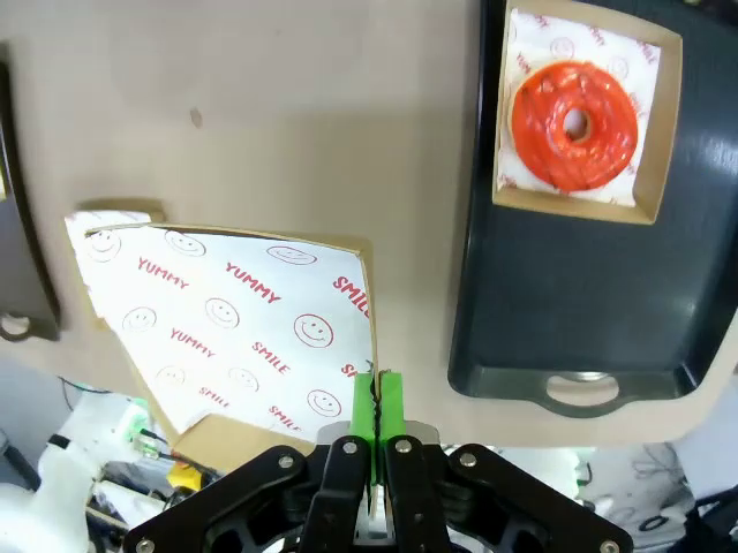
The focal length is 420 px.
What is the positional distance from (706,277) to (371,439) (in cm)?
38.3

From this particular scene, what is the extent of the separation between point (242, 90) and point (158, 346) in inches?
8.48

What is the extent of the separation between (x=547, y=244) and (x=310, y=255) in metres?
0.247

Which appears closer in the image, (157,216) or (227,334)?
(227,334)

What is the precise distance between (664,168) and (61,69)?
0.535 meters

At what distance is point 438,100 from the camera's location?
0.927 ft

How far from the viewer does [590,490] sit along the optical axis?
1.863 m

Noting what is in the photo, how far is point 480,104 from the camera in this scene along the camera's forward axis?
9.96 inches

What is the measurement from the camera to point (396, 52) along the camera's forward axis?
0.268 metres

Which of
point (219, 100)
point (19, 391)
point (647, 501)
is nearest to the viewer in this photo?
point (219, 100)

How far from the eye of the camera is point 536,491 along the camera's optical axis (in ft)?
0.281

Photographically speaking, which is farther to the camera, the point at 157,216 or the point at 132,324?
the point at 157,216

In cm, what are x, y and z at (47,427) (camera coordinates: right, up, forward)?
(-233.5, -101.7, 225.5)

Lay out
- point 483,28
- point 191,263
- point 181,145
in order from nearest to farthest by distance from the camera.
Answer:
point 191,263 → point 483,28 → point 181,145

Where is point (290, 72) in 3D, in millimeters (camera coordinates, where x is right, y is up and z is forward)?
(-61, 163, 284)

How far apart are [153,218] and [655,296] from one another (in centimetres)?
48.1

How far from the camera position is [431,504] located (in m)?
0.082

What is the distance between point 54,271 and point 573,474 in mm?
831

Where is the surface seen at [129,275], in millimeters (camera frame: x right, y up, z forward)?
(-105, 5, 162)

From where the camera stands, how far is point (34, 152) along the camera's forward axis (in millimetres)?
337

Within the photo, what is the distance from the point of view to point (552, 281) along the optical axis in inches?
13.25

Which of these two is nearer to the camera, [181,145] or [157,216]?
[181,145]

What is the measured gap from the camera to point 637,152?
0.260m
